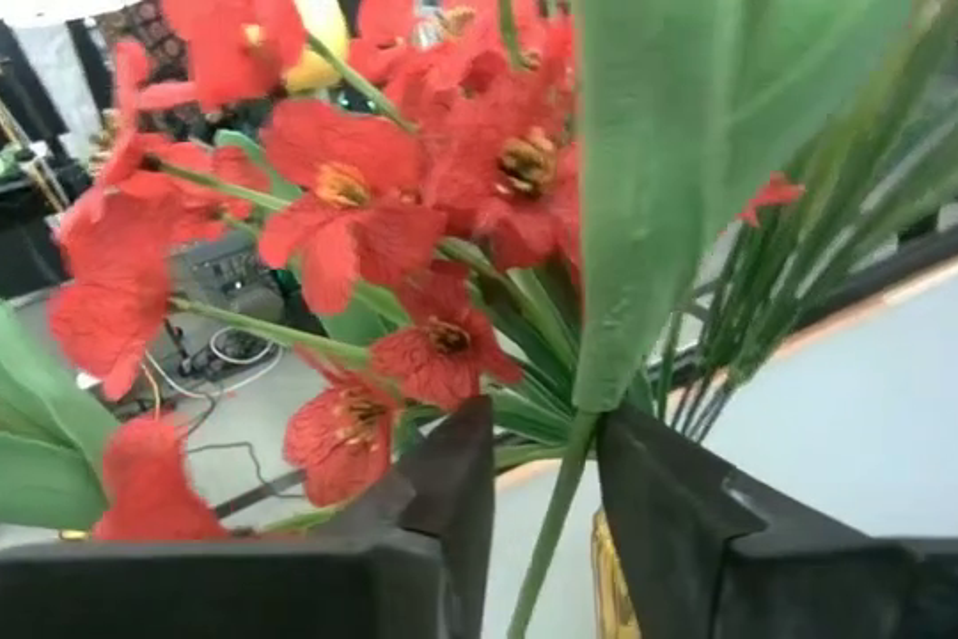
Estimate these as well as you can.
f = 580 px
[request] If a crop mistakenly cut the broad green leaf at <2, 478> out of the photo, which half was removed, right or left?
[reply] Left
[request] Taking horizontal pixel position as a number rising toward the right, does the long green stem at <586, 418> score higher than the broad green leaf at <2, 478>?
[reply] Yes
